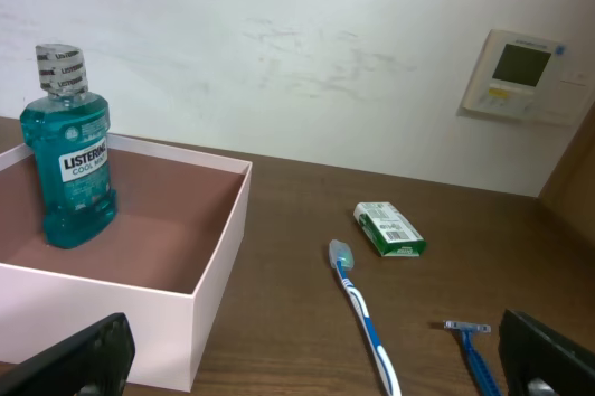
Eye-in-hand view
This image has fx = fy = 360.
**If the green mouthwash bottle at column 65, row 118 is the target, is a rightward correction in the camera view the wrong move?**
yes

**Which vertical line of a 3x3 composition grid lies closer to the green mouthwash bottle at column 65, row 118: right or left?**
left

